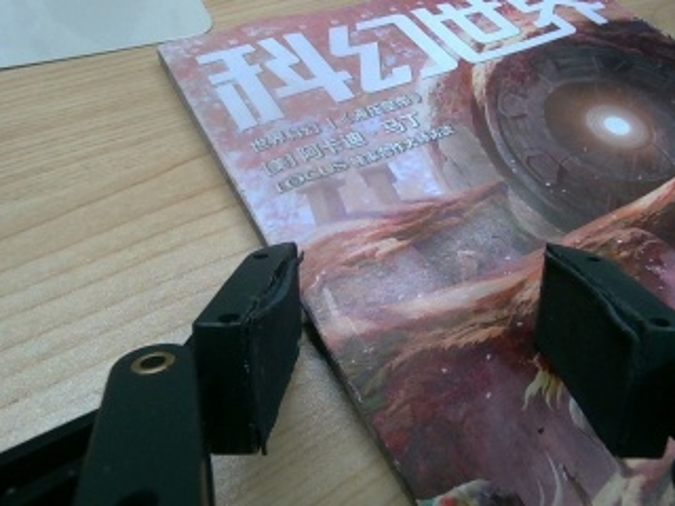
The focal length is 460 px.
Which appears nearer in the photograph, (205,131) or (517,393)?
(517,393)

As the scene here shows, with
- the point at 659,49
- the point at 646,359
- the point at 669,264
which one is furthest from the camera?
the point at 659,49

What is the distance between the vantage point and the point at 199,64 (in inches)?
6.21

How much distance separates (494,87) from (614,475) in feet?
0.408

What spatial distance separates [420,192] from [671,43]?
13.9cm

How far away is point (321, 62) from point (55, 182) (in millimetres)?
91

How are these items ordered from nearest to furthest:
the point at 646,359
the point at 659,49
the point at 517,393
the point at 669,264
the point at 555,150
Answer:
the point at 646,359 → the point at 517,393 → the point at 669,264 → the point at 555,150 → the point at 659,49

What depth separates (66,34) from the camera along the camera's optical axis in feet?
0.553

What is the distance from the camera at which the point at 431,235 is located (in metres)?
0.121

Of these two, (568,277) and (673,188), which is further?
(673,188)

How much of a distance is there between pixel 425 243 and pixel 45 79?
0.134 meters

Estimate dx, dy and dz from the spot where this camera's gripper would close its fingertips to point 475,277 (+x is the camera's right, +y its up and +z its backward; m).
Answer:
(0.016, 0.001, -0.001)

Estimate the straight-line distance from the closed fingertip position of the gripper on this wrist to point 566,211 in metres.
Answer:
0.053

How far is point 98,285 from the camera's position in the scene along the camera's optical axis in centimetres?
11.4

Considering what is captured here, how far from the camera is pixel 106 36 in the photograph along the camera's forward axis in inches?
6.69

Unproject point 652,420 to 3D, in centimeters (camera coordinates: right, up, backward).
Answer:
(4.7, -2.5, -6.4)

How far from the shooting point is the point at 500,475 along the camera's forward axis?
0.087 m

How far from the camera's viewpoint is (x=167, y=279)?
11.6cm

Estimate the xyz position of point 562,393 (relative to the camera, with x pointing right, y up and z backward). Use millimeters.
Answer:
(49, -30, -95)

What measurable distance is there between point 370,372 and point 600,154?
10.4 cm

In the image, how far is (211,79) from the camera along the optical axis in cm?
15.4

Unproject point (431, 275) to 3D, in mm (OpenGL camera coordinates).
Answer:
(24, -6, -114)

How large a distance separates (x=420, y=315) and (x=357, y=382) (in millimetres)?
22

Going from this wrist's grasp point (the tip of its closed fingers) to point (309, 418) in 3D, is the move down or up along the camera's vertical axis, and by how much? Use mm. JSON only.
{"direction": "down", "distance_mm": 28}

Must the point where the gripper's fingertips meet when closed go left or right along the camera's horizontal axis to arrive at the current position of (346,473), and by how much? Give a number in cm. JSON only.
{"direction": "left", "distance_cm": 1.7}

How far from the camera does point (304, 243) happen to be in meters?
0.118

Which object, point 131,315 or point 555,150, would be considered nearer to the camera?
point 131,315
